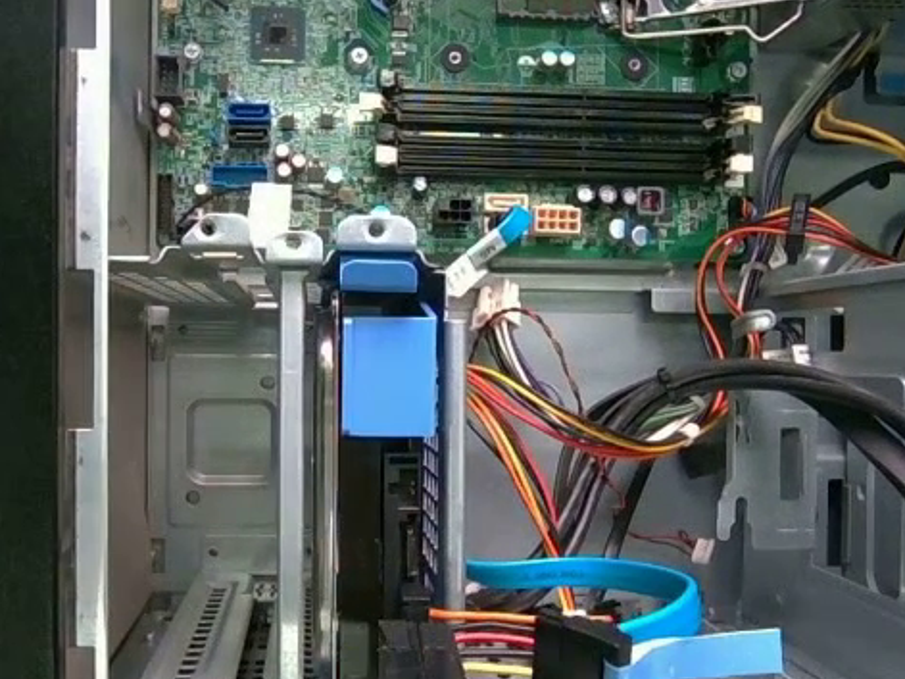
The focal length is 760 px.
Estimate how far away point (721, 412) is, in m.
0.282
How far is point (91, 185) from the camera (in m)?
0.153
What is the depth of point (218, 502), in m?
0.319
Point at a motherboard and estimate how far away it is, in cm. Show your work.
Location: (412, 54)
Endpoints: (154, 77), (750, 77)
Apparent span = 750 - 154 = 596 px
True span ~ 24.4 cm
Distance from the camera = focal length * true span / apparent span = 760 * 24.4 / 596 = 31.1 cm
